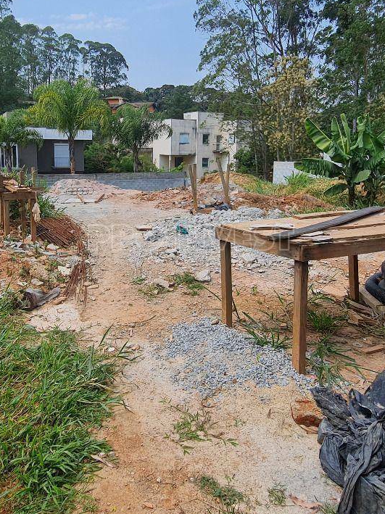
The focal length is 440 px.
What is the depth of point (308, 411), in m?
3.086
